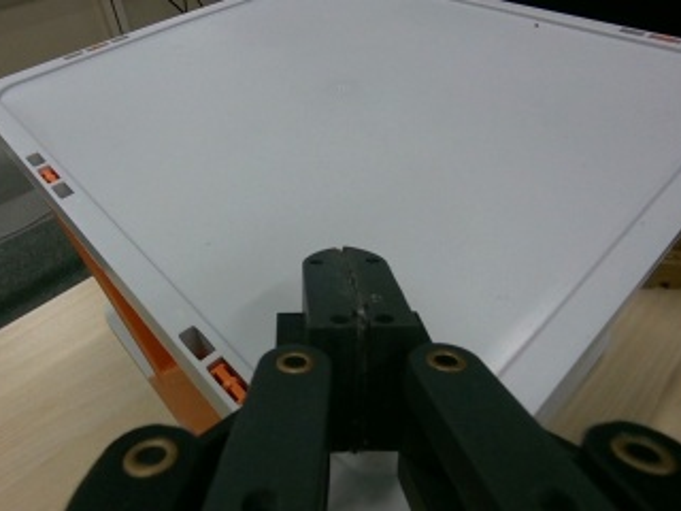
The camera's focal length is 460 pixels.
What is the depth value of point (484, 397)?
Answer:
0.063 m.
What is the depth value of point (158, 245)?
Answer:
0.131 m.
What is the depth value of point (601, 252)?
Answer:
0.126 m.
